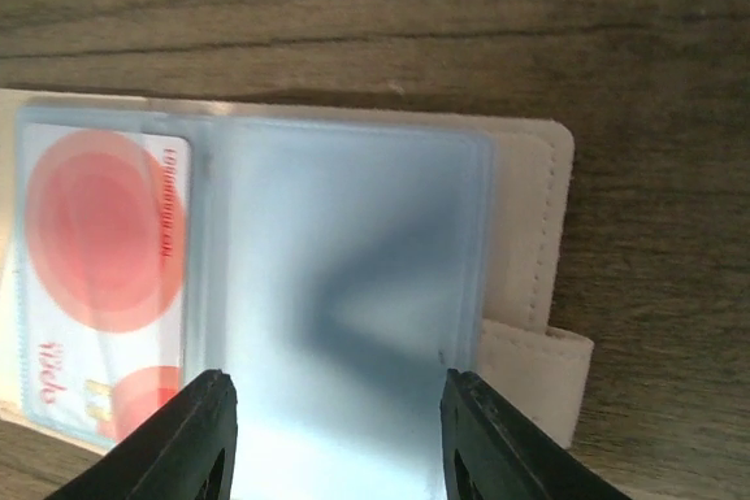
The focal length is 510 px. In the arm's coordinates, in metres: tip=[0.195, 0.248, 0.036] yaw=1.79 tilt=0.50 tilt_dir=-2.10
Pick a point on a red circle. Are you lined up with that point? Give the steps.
Red circle: at (95, 231)
Going straight down, the gripper lands at: (373, 364)
Error right in the image ≈ -0.076 m
Error up in the image ≈ 0.027 m
Image right, in the arm's axes = (cos(yaw), sin(yaw)) = (cos(1.79), sin(1.79)) = (-0.217, 0.976)
Image up, in the arm's axes = (-sin(yaw), cos(yaw)) = (-0.976, -0.217)
Move = error right * image right + error up * image up = -0.076 * (-0.217, 0.976) + 0.027 * (-0.976, -0.217) = (-0.010, -0.080) m
Target = tip + move = (0.195, 0.248) + (-0.010, -0.080) = (0.185, 0.168) m
Distance to move = sqrt((-0.010)^2 + (-0.080)^2) = 0.081 m
Lined up (within 0.02 m)? 0.081 >= 0.02, so no
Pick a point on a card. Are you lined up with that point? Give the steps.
Card: at (104, 194)
Going straight down, the gripper lands at: (373, 364)
Error right in the image ≈ -0.073 m
Error up in the image ≈ 0.037 m
Image right, in the arm's axes = (cos(yaw), sin(yaw)) = (cos(1.79), sin(1.79)) = (-0.217, 0.976)
Image up, in the arm's axes = (-sin(yaw), cos(yaw)) = (-0.976, -0.217)
Move = error right * image right + error up * image up = -0.073 * (-0.217, 0.976) + 0.037 * (-0.976, -0.217) = (-0.020, -0.079) m
Target = tip + move = (0.195, 0.248) + (-0.020, -0.079) = (0.175, 0.169) m
Distance to move = sqrt((-0.020)^2 + (-0.079)^2) = 0.081 m
Lined up (within 0.02 m)? 0.081 >= 0.02, so no
